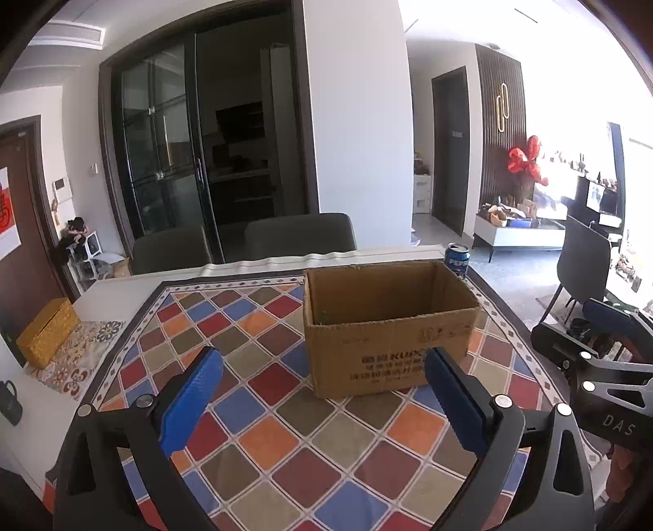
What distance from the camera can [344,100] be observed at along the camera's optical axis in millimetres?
1135

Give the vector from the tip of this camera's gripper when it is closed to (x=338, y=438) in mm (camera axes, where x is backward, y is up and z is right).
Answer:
(-159, -182, 20)

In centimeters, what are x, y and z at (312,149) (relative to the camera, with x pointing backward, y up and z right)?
(-127.3, 71.4, -5.9)

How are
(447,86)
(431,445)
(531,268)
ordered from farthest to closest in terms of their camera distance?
(447,86), (531,268), (431,445)

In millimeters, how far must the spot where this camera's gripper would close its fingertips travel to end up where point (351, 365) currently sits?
193

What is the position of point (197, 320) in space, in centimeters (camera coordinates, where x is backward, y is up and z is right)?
(-53.4, -10.0, -29.8)

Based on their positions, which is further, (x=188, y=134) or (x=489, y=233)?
(x=489, y=233)

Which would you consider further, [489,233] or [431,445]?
[489,233]

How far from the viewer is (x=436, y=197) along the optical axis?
321.1 cm

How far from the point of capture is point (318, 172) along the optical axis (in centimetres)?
134.0

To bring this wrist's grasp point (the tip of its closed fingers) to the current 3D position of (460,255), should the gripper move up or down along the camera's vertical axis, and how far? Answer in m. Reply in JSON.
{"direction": "up", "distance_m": 0.085}

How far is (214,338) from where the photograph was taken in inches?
18.77

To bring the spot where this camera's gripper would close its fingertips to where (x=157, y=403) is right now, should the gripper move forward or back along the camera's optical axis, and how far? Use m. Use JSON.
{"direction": "back", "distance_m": 0.065}

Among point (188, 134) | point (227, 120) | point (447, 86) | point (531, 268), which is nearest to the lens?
point (188, 134)

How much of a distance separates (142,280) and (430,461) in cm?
95.8

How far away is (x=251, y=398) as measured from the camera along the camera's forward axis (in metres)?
0.354

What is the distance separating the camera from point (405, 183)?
1.398 m

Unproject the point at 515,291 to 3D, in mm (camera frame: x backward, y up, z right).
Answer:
(-1655, -118, 1609)

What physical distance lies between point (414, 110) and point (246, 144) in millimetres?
2646

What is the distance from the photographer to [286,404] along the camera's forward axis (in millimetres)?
343

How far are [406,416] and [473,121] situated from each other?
2.805 metres

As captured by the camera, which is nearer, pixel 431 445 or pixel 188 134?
pixel 431 445

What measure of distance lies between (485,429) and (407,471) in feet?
0.880

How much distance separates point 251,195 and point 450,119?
2.869m

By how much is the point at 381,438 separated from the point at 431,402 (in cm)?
9.7

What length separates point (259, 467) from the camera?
25.3 centimetres

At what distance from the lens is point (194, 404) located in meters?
0.082
